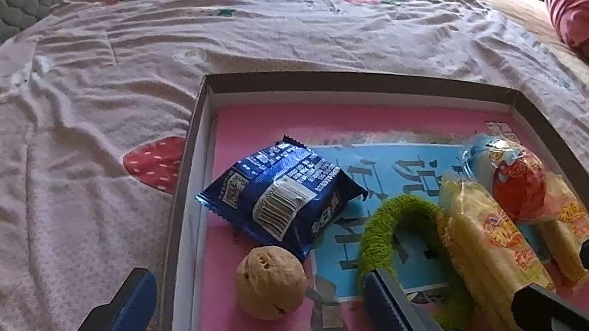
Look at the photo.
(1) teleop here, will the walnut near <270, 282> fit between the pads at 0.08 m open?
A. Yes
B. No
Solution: A
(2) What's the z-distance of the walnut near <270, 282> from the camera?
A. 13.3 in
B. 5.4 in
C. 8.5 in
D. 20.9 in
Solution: B
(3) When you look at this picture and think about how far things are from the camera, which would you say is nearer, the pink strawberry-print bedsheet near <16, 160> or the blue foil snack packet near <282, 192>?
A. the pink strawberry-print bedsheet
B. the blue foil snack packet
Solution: B
